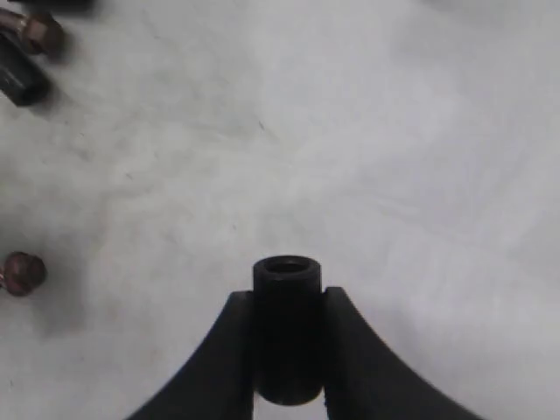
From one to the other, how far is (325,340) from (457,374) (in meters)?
0.14

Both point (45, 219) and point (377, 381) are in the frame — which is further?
point (45, 219)

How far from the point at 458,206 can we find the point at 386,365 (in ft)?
0.45

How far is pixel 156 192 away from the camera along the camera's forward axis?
0.628 ft

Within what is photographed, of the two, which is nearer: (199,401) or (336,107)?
(199,401)

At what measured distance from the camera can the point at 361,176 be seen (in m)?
0.20

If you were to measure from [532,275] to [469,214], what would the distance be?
4.3cm

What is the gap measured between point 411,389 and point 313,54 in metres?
0.15

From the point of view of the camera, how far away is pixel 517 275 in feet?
0.67

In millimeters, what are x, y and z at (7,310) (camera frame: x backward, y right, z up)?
(-193, -123, -53)

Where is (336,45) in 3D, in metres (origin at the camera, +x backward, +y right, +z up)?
(-0.189, 0.023, 0.064)

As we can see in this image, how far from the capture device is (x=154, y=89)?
0.19 m

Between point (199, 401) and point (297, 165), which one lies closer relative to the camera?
point (199, 401)

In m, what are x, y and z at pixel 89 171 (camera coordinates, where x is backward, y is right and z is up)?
(-0.189, -0.085, 0.009)

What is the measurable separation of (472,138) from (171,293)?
15.5cm

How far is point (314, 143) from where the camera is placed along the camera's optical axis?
193 millimetres

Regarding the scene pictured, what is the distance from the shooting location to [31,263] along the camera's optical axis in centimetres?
18.9

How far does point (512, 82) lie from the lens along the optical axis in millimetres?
196

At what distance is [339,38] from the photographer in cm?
18.9

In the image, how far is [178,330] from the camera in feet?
0.65

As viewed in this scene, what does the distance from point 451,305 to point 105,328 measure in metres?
0.16
